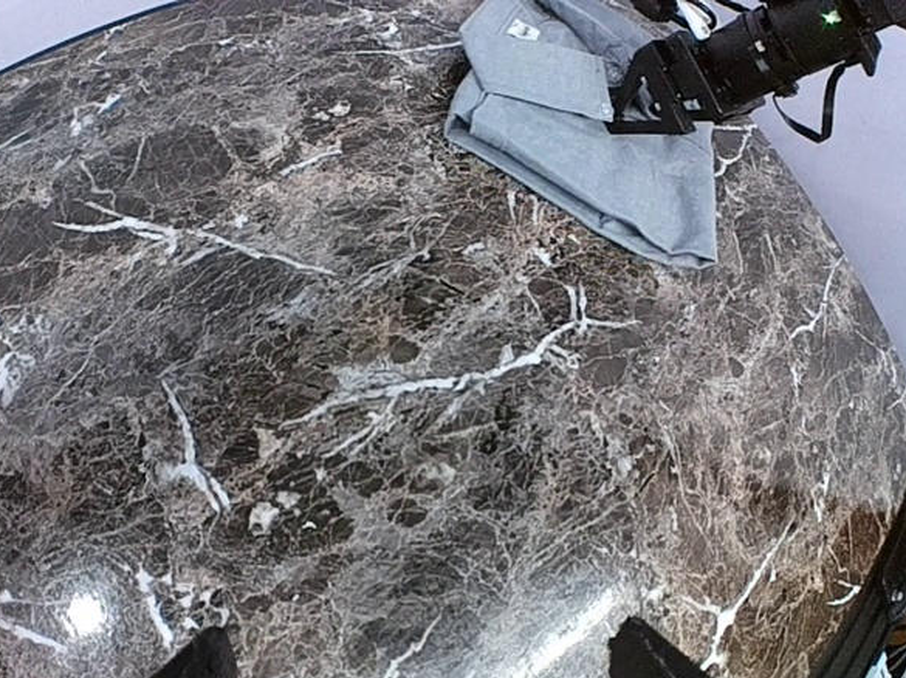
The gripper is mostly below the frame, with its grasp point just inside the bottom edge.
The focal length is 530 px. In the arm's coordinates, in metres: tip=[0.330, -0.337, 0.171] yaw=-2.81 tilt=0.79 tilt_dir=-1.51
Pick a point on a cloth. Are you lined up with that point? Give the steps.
Cloth: pixel (530, 109)
Spot straight below the gripper: (337, 594)
Offset right in the picture: about 0.116 m
Offset up in the picture: about 0.303 m
Picture right, in the arm's axes = (cos(yaw), sin(yaw)) = (cos(-2.81), sin(-2.81)) = (-0.946, -0.326)
Picture up, in the arm's axes = (-sin(yaw), cos(yaw)) = (0.326, -0.946)
Move = offset right * picture right + offset up * picture up = 0.116 * (-0.946, -0.326) + 0.303 * (0.326, -0.946) = (-0.011, -0.324) m
Goal = tip + move = (0.330, -0.337) + (-0.011, -0.324) = (0.319, -0.661) m
Distance to move = sqrt((-0.011)^2 + (-0.324)^2) = 0.324 m
Lined up (within 0.02 m)? 0.324 >= 0.02, so no
